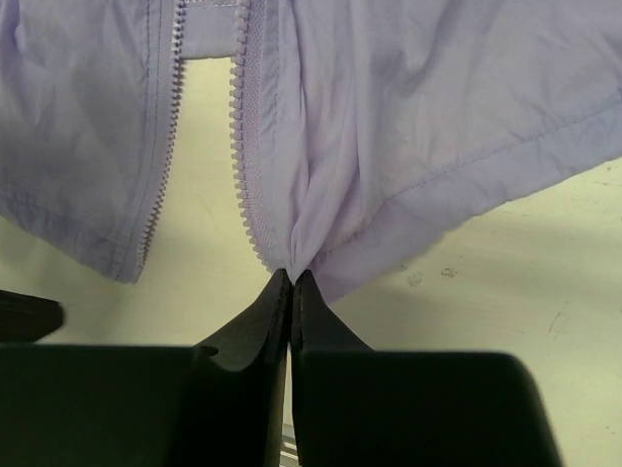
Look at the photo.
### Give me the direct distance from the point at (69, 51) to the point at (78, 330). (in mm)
166mm.

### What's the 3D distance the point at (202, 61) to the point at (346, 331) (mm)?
159mm.

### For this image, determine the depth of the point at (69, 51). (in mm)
205mm.

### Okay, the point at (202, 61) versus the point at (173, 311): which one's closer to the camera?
The point at (202, 61).

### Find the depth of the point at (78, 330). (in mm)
252mm.

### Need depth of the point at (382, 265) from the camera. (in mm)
173mm.

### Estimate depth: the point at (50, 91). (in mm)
214mm.

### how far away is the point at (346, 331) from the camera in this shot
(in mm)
90mm.

